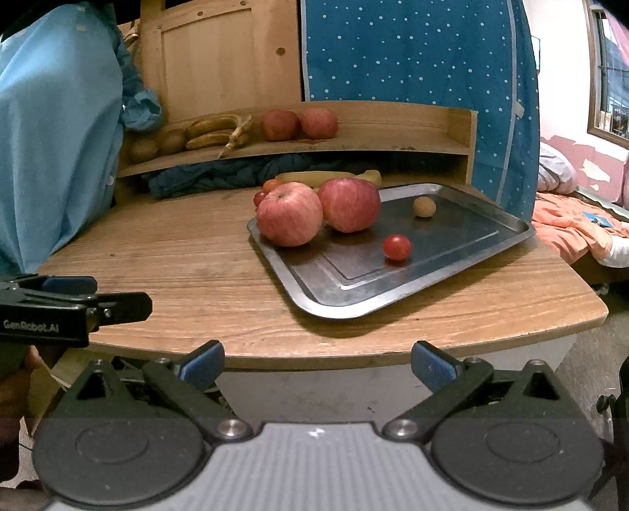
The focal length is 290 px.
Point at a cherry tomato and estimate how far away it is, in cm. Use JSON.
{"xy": [396, 247], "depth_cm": 24.7}
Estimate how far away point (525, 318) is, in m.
0.18
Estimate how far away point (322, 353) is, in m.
0.17
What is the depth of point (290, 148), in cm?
43.9
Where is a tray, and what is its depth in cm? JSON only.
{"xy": [339, 275], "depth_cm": 24.4}
